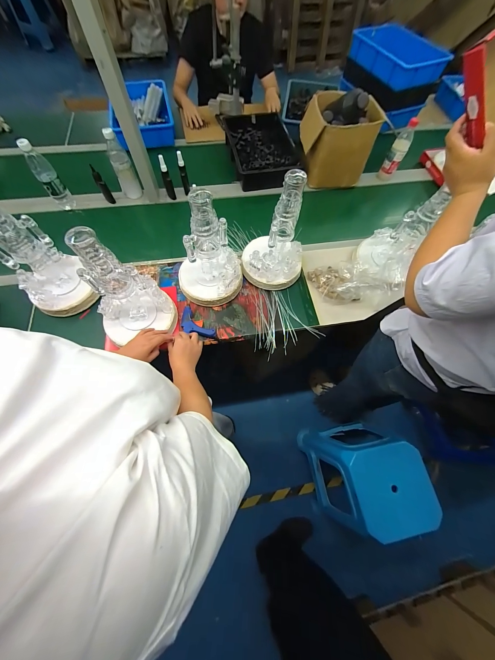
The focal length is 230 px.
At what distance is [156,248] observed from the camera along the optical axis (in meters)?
1.125

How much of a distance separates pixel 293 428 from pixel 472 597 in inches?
36.29

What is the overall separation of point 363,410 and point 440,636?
31.05 inches

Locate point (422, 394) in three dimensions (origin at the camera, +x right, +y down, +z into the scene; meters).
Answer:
(0.483, 0.178, 0.645)

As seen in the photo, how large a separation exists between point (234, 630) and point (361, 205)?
1.943 m

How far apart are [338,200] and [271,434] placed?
1.216 meters

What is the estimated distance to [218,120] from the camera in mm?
1179

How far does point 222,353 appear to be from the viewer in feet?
4.363

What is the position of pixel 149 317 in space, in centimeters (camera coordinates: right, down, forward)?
(-29.8, -3.9, 71.2)

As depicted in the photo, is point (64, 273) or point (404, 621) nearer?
point (64, 273)

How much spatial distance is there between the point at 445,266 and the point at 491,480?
179.0cm

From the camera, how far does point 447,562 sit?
3.644 feet

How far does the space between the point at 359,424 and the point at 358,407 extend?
0.106m

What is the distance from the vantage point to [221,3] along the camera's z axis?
96.5cm

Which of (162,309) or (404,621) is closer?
(162,309)

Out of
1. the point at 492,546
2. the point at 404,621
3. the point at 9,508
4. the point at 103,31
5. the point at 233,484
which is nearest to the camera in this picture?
the point at 9,508

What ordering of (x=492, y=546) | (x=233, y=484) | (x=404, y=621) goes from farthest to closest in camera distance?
(x=492, y=546) > (x=404, y=621) > (x=233, y=484)

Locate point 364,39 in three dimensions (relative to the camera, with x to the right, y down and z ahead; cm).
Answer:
(55.1, -136.4, 109.5)

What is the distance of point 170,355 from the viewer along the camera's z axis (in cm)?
62.0

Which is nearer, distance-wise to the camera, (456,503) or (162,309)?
(162,309)

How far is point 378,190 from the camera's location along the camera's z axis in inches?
43.34

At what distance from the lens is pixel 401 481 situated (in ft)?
2.822

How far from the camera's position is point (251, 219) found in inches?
42.24
